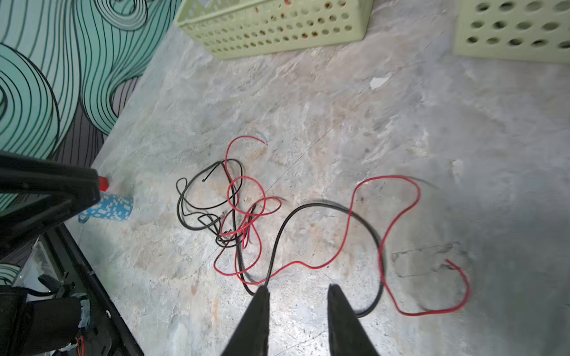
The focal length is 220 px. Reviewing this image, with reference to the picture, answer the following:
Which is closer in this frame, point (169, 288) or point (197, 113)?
point (169, 288)

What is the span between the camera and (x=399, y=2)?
257 millimetres

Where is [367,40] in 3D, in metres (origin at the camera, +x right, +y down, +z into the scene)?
(0.104, -0.162, 0.263)

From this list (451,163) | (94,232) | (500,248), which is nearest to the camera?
(500,248)

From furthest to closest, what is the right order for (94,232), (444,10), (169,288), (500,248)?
(94,232)
(169,288)
(444,10)
(500,248)

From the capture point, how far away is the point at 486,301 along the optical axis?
5.95 inches

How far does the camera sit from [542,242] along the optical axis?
0.14 m

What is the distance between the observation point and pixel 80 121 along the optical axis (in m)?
0.53

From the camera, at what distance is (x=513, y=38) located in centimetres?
16.3

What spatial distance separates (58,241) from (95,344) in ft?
0.91

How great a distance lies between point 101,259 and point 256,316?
447 millimetres

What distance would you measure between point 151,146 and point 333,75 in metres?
0.36

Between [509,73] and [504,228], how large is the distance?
132 millimetres

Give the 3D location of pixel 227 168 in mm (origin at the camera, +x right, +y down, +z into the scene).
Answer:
(-80, -13, 314)

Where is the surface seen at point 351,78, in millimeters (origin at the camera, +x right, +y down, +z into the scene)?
(82, -114, 258)

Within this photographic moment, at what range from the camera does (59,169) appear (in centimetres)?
16.0

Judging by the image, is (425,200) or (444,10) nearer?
(425,200)

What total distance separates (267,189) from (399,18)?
0.25 metres

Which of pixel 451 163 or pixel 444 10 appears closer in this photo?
pixel 451 163

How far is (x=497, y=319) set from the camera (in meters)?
0.15

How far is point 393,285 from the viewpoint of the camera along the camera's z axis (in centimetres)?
18.1

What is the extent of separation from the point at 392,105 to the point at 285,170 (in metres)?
0.14

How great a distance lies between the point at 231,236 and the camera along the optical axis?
275 millimetres
